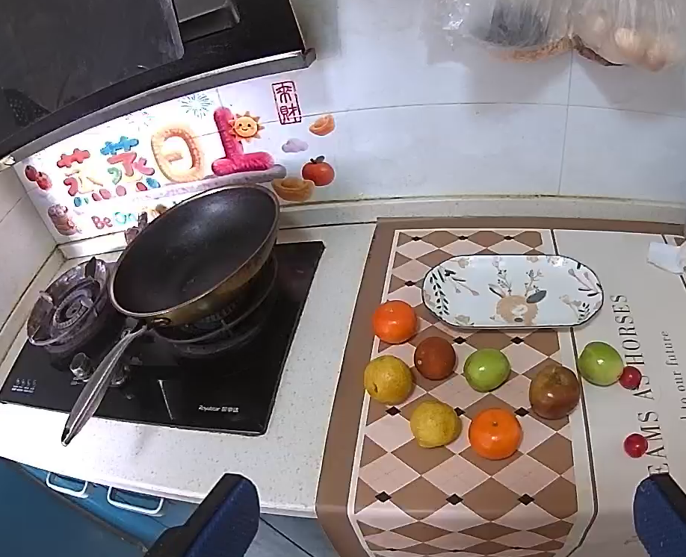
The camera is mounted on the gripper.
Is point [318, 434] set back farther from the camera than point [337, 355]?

No.

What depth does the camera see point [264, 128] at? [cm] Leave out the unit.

81.3

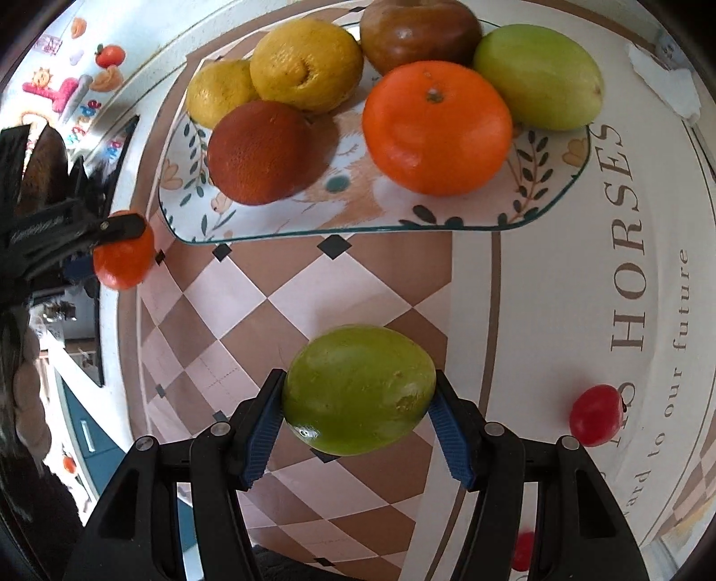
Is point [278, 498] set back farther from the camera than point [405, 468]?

Yes.

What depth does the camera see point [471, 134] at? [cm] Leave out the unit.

7.5

